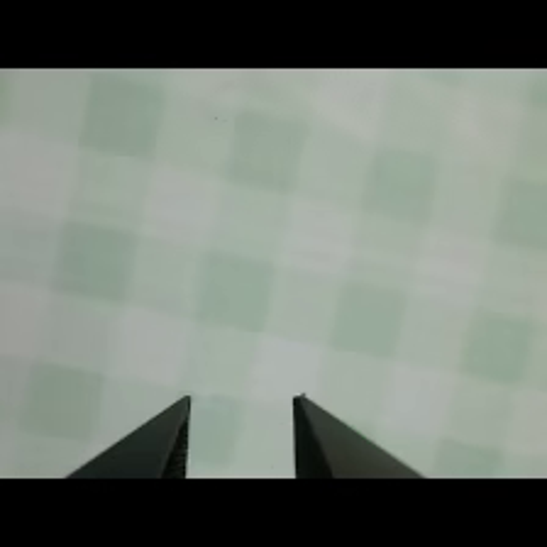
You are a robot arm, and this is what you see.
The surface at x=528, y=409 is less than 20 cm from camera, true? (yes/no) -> no
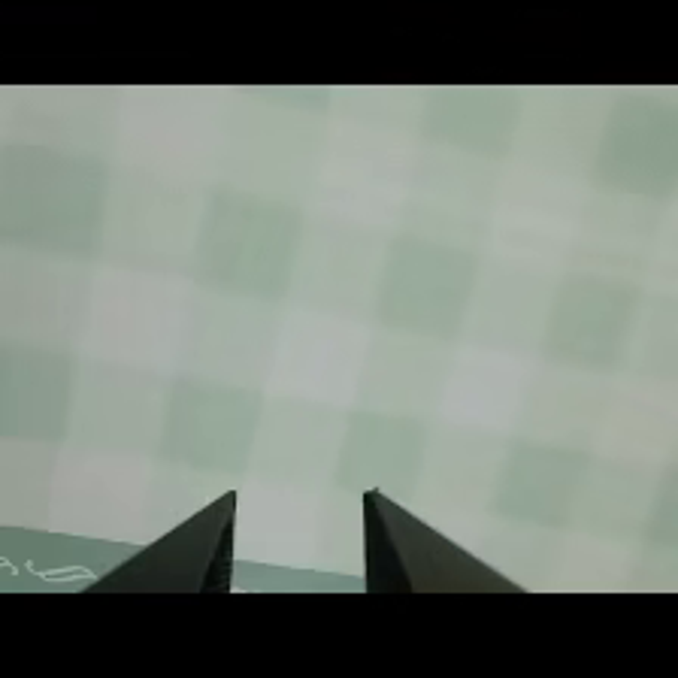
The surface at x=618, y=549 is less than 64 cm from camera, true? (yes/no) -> yes
